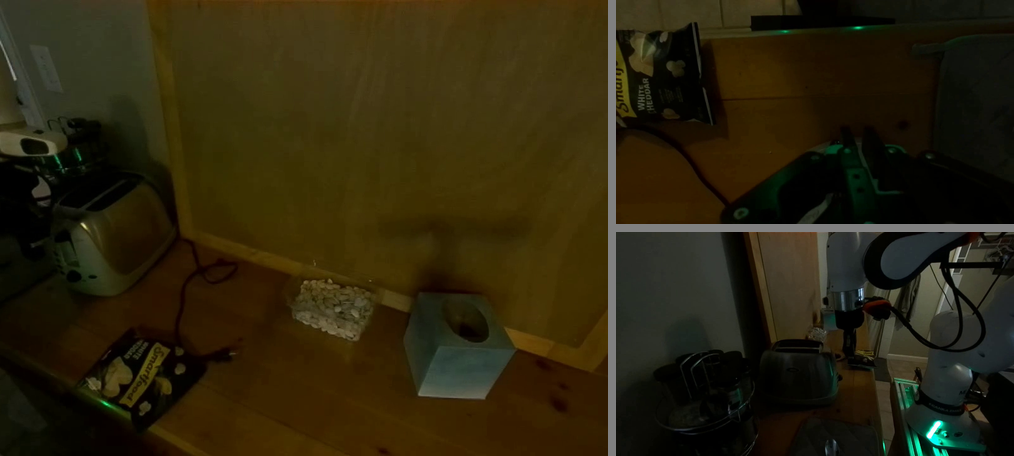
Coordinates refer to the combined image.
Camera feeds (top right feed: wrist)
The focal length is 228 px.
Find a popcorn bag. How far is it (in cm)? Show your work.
Position in the image: (663, 78)
Opposite edges: (665, 31), (665, 119)
Size in the image = 119 − 31 = 88 px
True size ≈ 10.4 cm
Distance = focal length × true size ÷ size in the image = 228 × 10.4 ÷ 88 = 26.9 cm
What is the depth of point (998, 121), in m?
0.291
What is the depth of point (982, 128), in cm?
29.4
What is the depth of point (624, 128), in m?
0.324
